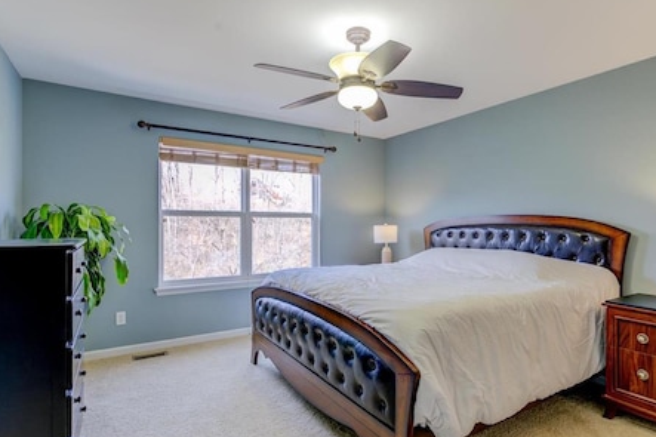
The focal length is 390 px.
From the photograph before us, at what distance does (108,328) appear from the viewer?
3.77 metres

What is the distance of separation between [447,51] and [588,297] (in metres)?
1.94

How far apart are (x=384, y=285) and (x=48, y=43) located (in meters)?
2.83

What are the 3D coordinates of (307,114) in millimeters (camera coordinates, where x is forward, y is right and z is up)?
(4393, -217, 1154)

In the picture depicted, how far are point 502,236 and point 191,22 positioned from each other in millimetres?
3107

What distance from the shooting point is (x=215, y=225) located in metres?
4.38

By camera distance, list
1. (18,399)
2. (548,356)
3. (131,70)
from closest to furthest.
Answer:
(18,399) < (548,356) < (131,70)

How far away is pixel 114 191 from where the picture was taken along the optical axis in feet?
12.6

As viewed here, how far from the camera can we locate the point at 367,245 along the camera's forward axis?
17.6 ft

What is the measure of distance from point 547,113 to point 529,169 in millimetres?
520

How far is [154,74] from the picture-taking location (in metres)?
3.33

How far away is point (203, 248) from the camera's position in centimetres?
431

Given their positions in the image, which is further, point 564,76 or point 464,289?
point 564,76

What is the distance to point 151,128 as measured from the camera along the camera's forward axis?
156 inches

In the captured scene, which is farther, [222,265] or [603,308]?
[222,265]

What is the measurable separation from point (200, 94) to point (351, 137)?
6.85 ft

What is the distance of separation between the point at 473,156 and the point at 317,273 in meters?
2.26

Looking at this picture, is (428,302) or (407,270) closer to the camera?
(428,302)

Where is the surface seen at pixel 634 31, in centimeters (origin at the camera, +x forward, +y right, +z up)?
(234, 193, 117)

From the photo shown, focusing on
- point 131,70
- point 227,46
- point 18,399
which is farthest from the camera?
point 131,70

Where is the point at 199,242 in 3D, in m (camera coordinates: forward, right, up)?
(4.29, -1.37, -0.26)

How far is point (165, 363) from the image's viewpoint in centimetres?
355

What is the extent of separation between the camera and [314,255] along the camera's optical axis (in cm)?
493
